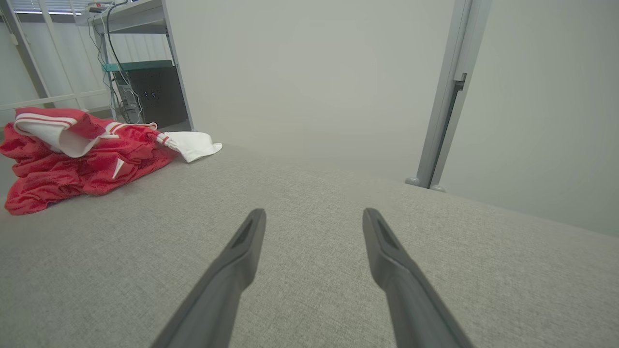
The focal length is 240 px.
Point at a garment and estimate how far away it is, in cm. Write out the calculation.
Pixel: (80, 153)
Opposite edges: (85, 112), (106, 192)
Apparent span = √((106 − 85)² + (192 − 112)²) = 83 px
Physical span ≈ 10.1 cm
Depth = focal length × physical span / apparent span = 240 × 10.1 / 83 = 29.2 cm
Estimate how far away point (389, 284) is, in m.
0.077
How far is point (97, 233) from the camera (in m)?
0.242
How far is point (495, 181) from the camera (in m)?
0.524
